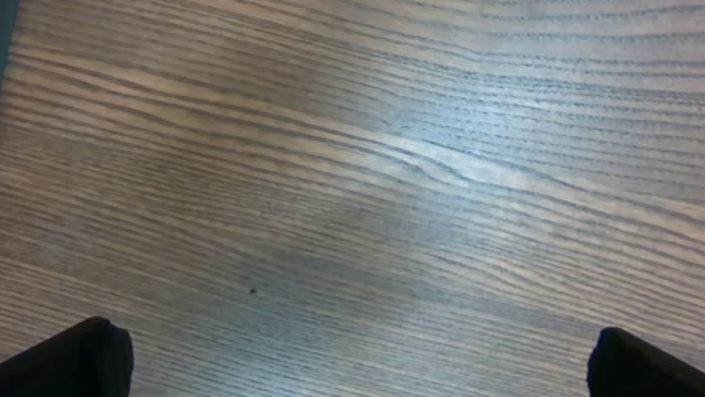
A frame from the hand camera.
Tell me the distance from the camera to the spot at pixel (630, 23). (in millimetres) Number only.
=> 243
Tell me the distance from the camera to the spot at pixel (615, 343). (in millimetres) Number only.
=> 88
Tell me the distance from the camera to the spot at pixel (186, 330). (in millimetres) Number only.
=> 264
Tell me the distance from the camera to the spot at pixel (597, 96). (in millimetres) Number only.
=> 248
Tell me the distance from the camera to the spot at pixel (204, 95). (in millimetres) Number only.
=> 249
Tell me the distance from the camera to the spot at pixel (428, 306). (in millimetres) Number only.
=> 261
